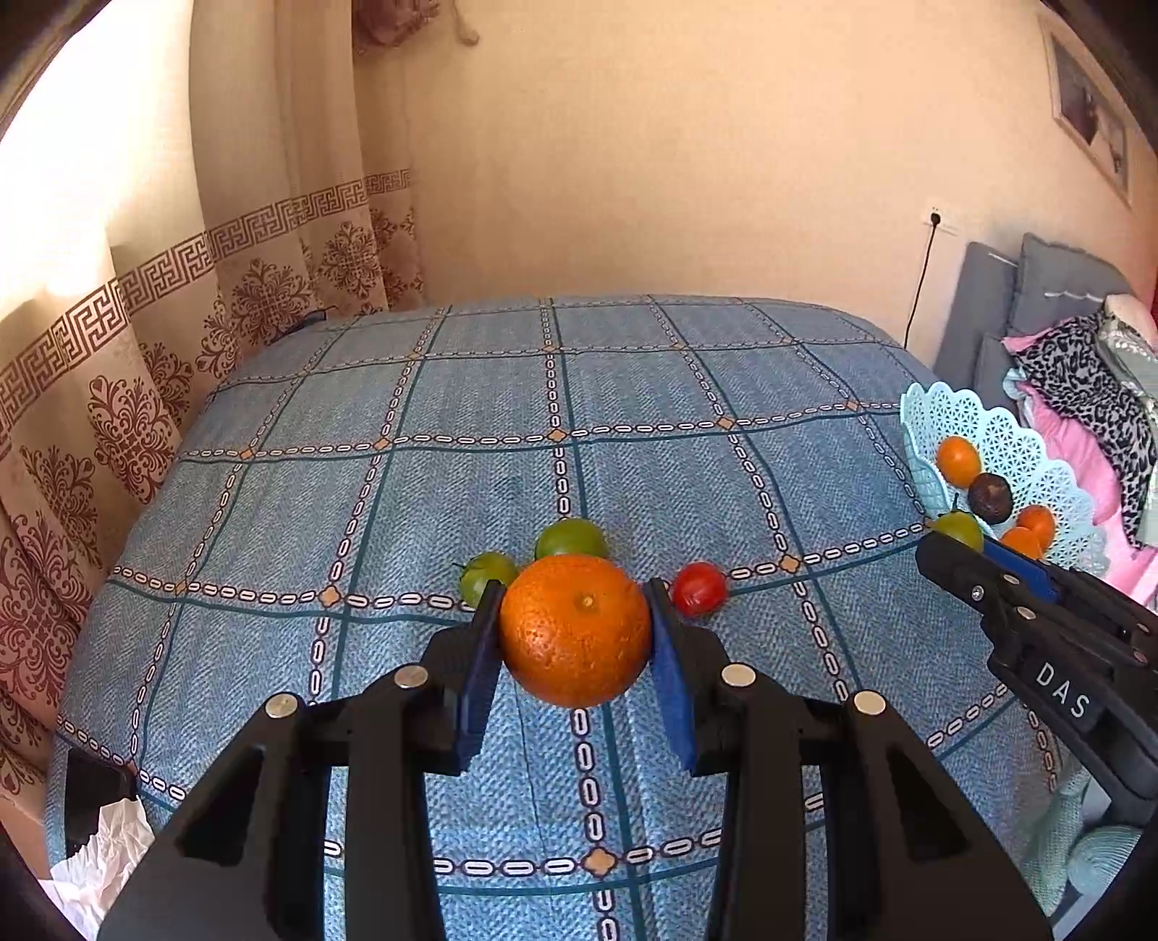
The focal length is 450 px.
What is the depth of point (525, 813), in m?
0.139
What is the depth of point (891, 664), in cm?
17.4
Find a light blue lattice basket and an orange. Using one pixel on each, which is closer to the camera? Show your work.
Light blue lattice basket: pixel (934, 413), depth ≈ 27.0 cm
Orange: pixel (572, 619), depth ≈ 9.4 cm
Depths: 9.4 < 27.0
Closer to the camera: orange
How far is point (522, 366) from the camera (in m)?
0.377
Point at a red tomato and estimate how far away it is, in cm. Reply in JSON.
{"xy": [697, 589], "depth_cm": 19.6}
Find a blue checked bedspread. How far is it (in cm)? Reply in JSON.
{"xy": [375, 452], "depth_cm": 29.2}
